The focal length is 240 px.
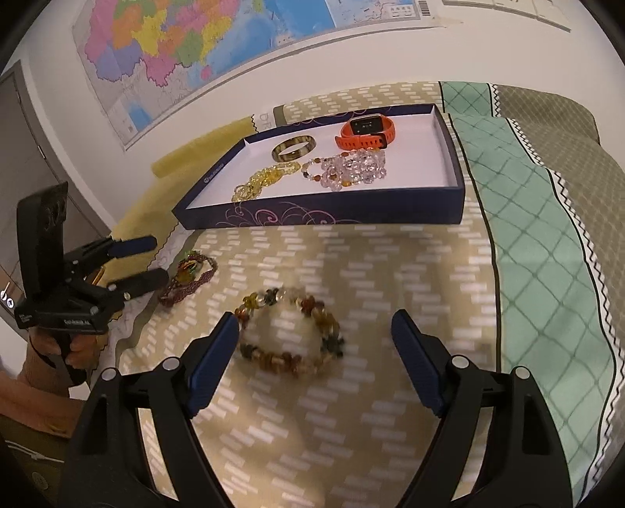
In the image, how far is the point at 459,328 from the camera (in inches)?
4.12

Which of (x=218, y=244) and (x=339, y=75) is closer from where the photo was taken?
(x=218, y=244)

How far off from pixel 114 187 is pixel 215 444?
1229 millimetres

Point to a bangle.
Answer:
(293,148)

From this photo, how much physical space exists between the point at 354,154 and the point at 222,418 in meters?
0.265

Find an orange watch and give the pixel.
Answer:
[367, 131]

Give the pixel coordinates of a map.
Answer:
(195, 46)

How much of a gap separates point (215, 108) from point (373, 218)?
1.535 feet

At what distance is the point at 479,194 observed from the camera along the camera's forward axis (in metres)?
0.158

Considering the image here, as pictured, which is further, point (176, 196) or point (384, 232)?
point (176, 196)

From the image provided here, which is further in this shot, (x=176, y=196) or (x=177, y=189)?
(x=177, y=189)

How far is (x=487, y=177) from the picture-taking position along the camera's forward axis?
0.163 metres

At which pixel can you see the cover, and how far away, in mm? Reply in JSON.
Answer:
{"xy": [390, 273], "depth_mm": 143}

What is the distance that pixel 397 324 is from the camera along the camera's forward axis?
10.2 centimetres

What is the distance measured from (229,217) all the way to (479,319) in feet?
0.726

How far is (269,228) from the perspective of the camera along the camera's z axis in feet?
0.705

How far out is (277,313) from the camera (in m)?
0.151

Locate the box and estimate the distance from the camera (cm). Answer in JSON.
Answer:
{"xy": [449, 203], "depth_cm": 13.7}

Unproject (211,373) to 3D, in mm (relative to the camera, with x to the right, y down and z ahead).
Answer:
(-39, 46, 76)

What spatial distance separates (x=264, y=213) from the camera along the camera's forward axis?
0.203 metres

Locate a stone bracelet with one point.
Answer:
(291, 332)

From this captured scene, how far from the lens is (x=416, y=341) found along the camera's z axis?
82 millimetres

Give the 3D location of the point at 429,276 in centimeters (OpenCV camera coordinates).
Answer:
(6.8, 1.5, 13.1)
